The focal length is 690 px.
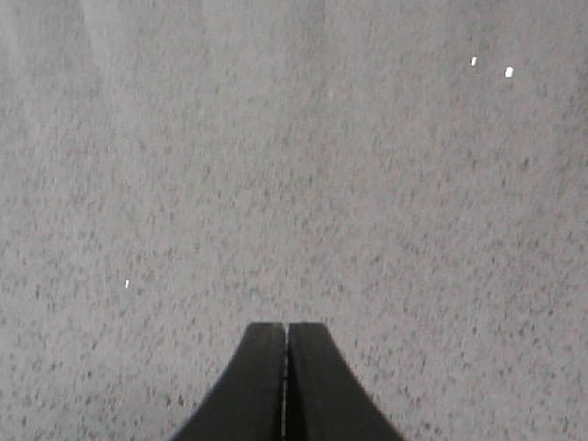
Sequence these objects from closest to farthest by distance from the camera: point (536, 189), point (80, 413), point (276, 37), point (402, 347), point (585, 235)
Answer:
1. point (80, 413)
2. point (402, 347)
3. point (585, 235)
4. point (536, 189)
5. point (276, 37)

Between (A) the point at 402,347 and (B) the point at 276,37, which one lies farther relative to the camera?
(B) the point at 276,37

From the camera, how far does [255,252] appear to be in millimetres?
377

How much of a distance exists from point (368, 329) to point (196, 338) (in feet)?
0.276

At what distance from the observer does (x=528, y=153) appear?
0.436 metres

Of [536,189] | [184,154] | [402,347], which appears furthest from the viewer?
[184,154]

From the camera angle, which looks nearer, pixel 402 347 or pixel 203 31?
pixel 402 347

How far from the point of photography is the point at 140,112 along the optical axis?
1.569 ft

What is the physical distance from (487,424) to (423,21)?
36.4 centimetres

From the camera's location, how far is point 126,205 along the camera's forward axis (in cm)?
40.8

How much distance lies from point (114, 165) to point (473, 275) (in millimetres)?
229

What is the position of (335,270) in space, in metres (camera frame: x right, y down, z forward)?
(0.022, 0.027, 0.367)

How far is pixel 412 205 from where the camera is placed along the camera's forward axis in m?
0.403

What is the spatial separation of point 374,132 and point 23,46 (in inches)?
11.60

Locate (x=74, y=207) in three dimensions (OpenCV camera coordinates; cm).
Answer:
(-12.9, -0.7, 40.7)

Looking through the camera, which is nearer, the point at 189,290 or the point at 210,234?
the point at 189,290

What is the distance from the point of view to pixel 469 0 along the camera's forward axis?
59.0 cm

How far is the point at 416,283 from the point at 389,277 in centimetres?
1.4

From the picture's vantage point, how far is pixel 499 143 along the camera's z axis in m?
0.445

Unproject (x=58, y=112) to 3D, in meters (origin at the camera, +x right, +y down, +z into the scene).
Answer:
(-0.165, -0.075, 0.480)

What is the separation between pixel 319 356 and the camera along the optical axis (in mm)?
99

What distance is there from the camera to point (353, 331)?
338 millimetres

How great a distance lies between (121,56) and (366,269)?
28.6 centimetres
